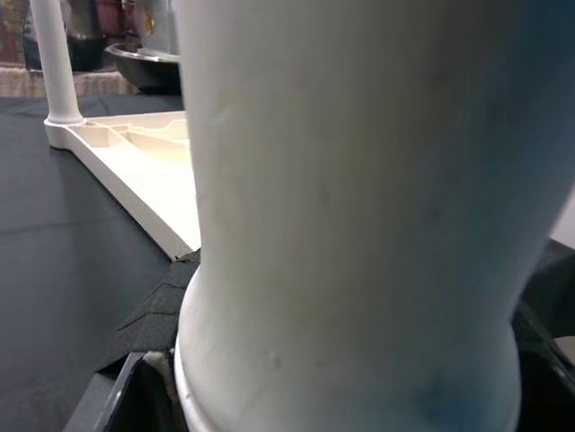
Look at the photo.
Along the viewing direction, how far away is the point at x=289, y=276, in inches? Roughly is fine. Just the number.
2
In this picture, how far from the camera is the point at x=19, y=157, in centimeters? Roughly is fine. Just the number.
51
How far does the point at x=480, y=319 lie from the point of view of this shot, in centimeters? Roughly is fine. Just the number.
6
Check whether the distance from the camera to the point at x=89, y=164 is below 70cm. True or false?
True
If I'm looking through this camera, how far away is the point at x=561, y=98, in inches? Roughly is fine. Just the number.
2
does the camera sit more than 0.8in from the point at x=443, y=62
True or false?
True
